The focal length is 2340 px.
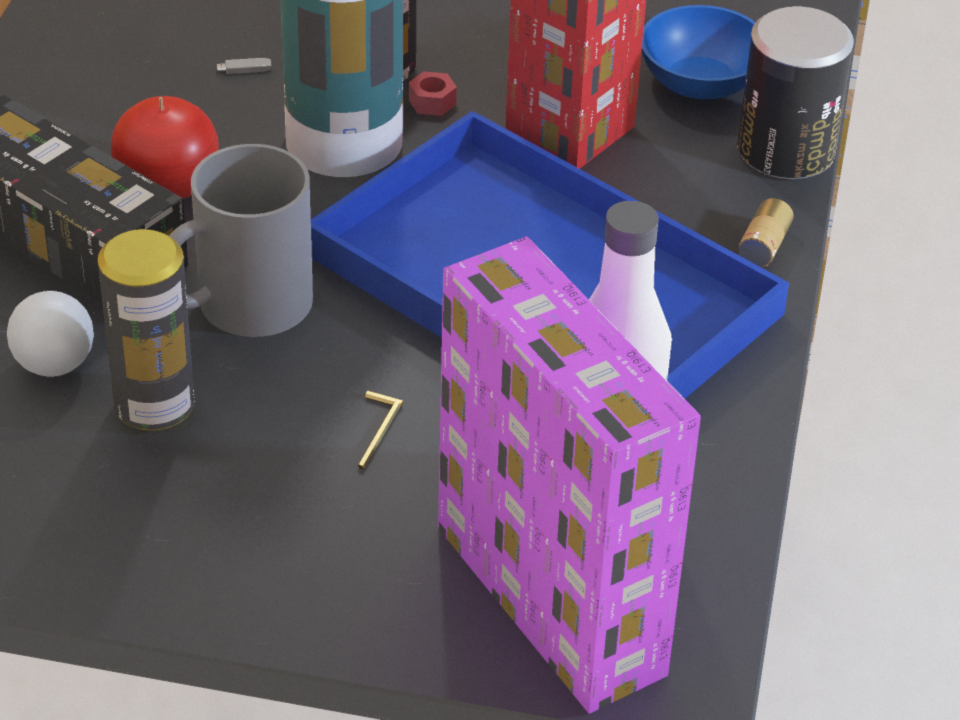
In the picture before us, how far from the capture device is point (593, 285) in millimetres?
1651

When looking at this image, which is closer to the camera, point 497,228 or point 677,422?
point 677,422

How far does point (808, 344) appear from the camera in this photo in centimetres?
161.7

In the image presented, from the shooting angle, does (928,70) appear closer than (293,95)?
No

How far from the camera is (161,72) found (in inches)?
71.96

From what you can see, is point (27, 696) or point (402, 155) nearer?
point (402, 155)

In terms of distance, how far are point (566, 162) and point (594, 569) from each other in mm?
489

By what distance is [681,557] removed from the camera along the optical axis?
4.345 feet

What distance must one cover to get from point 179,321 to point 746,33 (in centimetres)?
58.4

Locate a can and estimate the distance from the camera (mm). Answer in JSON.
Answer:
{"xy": [147, 329], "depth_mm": 1472}

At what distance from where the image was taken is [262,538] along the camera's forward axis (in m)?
1.470

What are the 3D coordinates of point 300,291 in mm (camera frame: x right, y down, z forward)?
(-123, -47, 1602)

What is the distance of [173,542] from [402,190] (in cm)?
37.5

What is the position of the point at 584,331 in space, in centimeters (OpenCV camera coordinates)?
(5.8, -1.6, 129.4)

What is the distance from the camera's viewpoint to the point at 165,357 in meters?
1.493

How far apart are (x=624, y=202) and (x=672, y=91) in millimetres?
489

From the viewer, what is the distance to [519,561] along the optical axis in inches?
54.50

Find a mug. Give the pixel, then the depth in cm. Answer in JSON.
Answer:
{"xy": [254, 249], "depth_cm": 155.4}

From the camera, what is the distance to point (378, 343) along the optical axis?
160.5 centimetres
